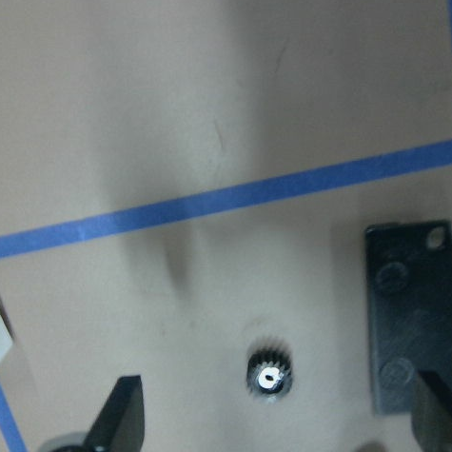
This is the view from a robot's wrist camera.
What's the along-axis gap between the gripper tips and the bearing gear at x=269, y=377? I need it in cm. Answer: 4
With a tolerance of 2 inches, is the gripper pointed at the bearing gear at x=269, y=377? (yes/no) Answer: Yes
